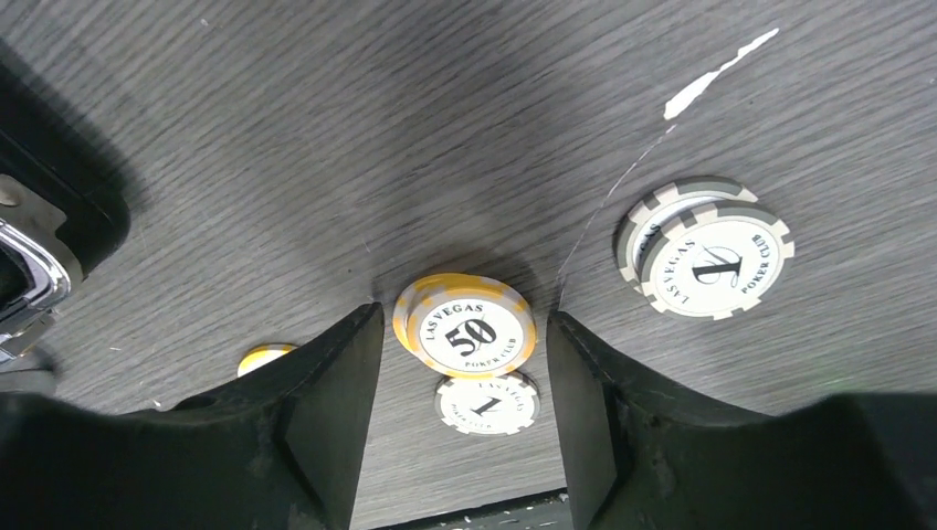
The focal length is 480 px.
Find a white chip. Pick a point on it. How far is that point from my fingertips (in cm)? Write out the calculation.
Where the fingertips would meet: at (461, 320), depth ≈ 14.9 cm
White chip: at (490, 407), depth ≈ 18.0 cm
Forward = object depth - fingertip depth = 18.0 - 14.9 = 3.1 cm
Right of the fingertips ≈ 1.0 cm
Down from the fingertips ≈ 3.6 cm
Straight-line distance = √(forward² + right² + down²) = √(3.1² + 1.0² + 3.6²) = 4.9 cm
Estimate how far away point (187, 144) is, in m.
0.124
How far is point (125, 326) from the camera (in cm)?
16.8
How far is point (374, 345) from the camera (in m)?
0.141
